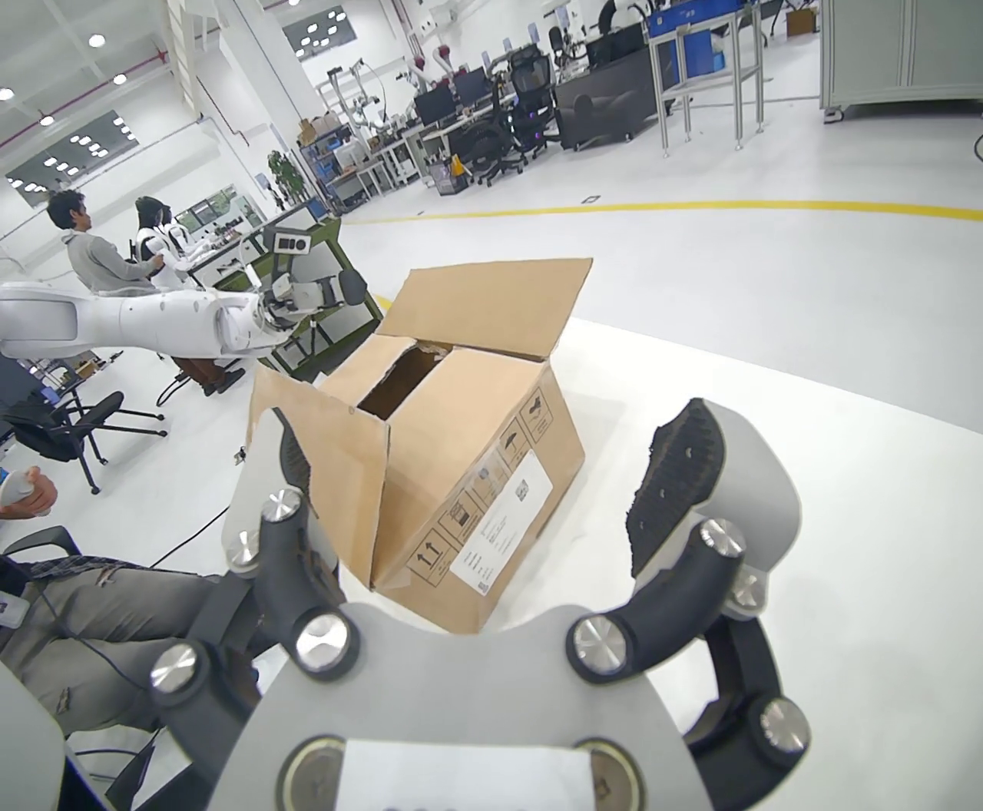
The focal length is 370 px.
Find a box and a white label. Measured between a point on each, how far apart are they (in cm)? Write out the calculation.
Box: at (441, 446), depth ≈ 31.5 cm
White label: at (510, 516), depth ≈ 33.9 cm
Gap across the image ≈ 9.2 cm
Depth gap = 33.9 - 31.5 = 2.4 cm
Straight-line distance = √(gap across the image² + depth gap²) = √(9.2² + 2.4²) = 9.5 cm
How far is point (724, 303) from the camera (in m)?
1.436
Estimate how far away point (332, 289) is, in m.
0.576
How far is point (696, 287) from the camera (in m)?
1.575
